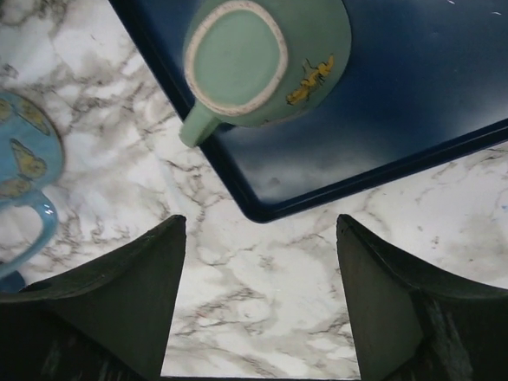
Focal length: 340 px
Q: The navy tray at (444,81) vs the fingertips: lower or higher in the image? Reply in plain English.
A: The navy tray at (444,81) is higher in the image.
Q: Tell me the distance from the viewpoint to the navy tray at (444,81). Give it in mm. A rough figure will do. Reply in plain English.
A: Depth: 180 mm.
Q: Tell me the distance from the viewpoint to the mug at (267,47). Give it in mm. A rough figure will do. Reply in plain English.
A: Depth: 139 mm.
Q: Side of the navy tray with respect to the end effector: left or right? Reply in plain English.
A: Should be right.
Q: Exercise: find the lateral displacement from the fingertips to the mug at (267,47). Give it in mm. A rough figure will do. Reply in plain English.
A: Looks like 4 mm right.
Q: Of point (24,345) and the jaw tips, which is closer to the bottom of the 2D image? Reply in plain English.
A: Point (24,345) is nearer the bottom of the 2D image than the jaw tips.
